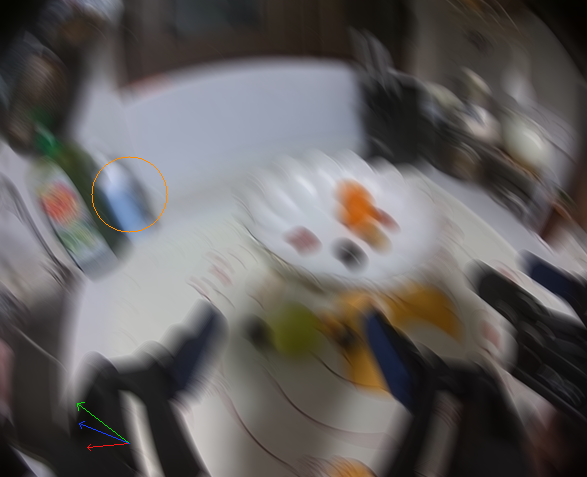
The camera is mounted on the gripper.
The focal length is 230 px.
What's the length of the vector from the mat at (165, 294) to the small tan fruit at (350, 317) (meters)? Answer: Approx. 0.232 metres.
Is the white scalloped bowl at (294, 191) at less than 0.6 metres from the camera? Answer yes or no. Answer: Yes.
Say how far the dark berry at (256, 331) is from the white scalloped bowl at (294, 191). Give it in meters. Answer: Approx. 0.240 metres.
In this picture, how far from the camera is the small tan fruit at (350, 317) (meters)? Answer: Approx. 0.214 metres.
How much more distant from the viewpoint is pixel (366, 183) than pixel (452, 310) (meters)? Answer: Approx. 0.146 metres.
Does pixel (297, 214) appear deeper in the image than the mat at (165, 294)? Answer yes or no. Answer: Yes.
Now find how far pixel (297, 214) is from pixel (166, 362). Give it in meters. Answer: Approx. 0.308 metres.
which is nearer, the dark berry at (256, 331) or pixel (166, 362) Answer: Pixel (166, 362).
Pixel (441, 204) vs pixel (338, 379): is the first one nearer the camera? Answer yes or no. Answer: No.
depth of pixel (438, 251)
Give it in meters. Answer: Approx. 0.226 metres.
